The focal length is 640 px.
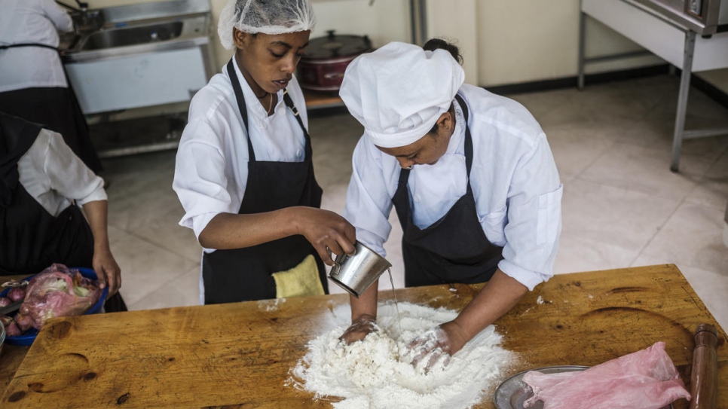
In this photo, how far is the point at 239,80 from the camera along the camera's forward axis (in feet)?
5.51

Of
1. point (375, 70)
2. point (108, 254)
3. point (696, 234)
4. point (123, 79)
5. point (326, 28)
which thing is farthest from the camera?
point (326, 28)

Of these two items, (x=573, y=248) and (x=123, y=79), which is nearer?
(x=573, y=248)

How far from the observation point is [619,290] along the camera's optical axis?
1.57 m

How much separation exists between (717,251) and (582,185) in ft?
2.78

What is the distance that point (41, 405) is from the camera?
141cm

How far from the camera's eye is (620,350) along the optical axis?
4.57 ft

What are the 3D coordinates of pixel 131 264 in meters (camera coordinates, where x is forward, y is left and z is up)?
(3.42, 1.25, -0.32)

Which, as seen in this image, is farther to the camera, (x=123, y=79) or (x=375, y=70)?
(x=123, y=79)

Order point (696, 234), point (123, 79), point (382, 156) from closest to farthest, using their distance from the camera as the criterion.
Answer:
point (382, 156) → point (696, 234) → point (123, 79)

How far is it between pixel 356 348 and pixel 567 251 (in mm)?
1913

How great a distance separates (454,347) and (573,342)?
0.27 metres

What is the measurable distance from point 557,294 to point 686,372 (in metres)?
0.36

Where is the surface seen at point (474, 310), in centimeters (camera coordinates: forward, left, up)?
(149, -26, -25)

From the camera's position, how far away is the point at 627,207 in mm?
3391

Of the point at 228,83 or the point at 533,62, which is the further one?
the point at 533,62

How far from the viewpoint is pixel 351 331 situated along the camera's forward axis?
1525 mm

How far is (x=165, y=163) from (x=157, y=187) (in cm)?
38

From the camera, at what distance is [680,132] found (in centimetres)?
357

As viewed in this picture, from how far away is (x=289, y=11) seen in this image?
5.07 ft

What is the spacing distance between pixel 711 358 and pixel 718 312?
1531 mm

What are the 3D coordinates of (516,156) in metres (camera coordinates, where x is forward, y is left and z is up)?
(1.41, -0.34, 0.11)

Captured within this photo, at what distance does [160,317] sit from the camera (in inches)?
65.0
